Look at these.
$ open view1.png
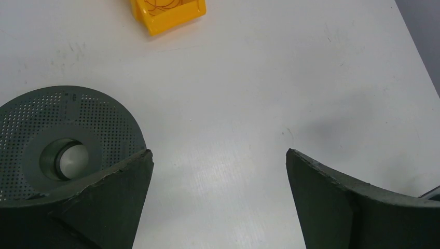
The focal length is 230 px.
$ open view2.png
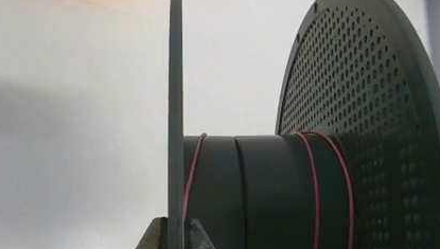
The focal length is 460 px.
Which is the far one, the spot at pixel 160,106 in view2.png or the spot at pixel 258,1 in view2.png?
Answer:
The spot at pixel 258,1 in view2.png.
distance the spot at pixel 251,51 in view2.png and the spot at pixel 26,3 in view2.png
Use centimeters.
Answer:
26.9 centimetres.
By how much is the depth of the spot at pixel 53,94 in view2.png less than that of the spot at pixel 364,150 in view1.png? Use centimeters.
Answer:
9.5 centimetres.
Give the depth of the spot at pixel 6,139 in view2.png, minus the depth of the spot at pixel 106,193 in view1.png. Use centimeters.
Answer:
27.7 centimetres.
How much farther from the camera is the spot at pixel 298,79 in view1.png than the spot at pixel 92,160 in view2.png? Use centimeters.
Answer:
8.0 centimetres.
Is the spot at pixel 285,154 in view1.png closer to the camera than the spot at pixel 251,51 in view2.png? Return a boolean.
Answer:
True
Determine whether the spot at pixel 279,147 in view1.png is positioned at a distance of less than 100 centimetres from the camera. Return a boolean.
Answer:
True
